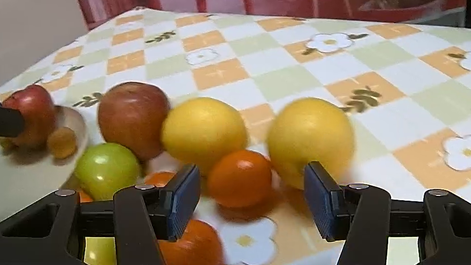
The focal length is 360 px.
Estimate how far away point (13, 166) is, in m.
0.300
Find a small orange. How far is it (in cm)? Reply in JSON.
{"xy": [241, 178], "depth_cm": 21.5}
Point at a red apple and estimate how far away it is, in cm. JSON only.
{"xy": [38, 112], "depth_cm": 29.9}
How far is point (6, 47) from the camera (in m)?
1.135
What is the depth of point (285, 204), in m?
0.224
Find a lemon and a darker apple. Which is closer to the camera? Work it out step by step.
Lemon: pixel (310, 141), depth ≈ 20.3 cm
Darker apple: pixel (133, 117), depth ≈ 26.1 cm
Comparison: 20.3 < 26.1
Closer to the camera: lemon
